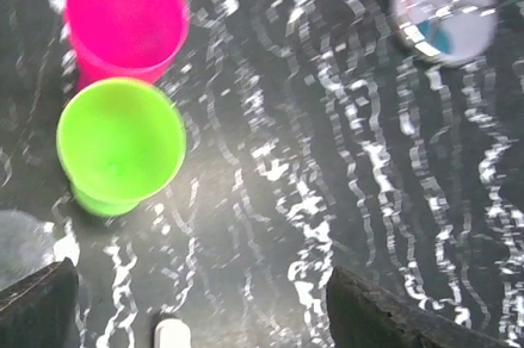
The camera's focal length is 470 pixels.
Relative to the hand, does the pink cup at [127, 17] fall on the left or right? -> Left
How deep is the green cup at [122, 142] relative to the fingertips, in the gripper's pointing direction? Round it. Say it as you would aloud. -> Eight inches
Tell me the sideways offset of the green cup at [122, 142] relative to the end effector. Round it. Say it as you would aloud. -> Three inches to the left
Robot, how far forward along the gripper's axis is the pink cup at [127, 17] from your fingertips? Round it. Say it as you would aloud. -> Eleven inches
